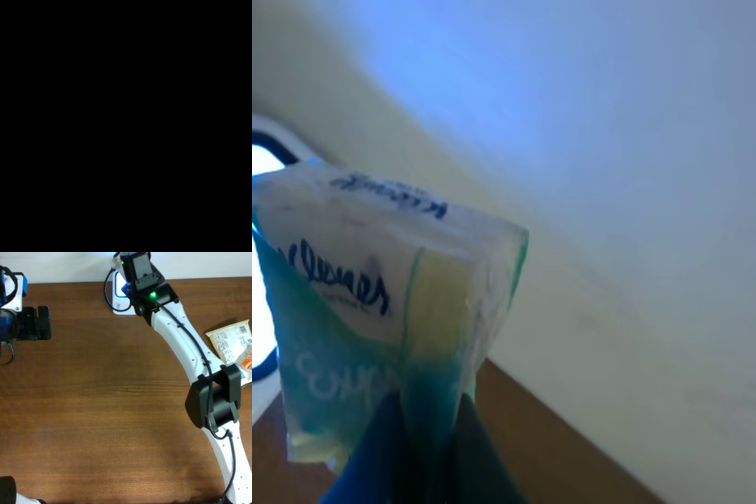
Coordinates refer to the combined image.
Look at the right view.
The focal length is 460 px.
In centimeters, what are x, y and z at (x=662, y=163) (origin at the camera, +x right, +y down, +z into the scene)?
(6.1, -3.5, 19.2)

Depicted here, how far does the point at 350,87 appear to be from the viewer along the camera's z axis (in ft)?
0.656

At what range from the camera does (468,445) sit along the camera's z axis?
2.76 inches

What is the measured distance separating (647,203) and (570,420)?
0.252m

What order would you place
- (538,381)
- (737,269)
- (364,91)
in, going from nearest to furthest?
(364,91)
(737,269)
(538,381)

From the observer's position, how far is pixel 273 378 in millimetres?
175

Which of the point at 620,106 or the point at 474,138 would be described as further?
the point at 474,138

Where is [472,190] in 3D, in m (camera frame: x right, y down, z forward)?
(-0.016, -0.031, 0.229)

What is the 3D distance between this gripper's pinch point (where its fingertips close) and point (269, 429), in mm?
182

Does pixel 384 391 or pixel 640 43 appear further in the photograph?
pixel 640 43

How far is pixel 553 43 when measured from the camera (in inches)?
6.57

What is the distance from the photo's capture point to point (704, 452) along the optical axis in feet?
1.211

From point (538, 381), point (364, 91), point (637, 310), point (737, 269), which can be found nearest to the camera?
point (364, 91)

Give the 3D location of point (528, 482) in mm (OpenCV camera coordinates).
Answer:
(17, 174, 350)

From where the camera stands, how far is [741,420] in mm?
321

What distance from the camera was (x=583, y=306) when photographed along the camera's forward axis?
0.905 feet

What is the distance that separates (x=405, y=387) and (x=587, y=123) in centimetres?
14.1

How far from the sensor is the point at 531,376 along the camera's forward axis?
1.183ft

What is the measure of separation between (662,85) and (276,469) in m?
0.252

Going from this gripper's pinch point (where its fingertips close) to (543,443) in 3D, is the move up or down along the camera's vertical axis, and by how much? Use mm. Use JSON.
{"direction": "down", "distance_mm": 118}

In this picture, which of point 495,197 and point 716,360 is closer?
point 495,197

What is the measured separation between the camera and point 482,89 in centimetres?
18.6

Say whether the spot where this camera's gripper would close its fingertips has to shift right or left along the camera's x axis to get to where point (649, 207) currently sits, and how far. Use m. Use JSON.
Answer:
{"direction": "right", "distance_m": 0.079}

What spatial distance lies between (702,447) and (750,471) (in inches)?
1.54

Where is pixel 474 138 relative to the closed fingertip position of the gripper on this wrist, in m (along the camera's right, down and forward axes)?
(0.003, -0.086, 0.112)

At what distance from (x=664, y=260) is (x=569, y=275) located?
4.9 centimetres

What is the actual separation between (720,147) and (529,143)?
0.071 m
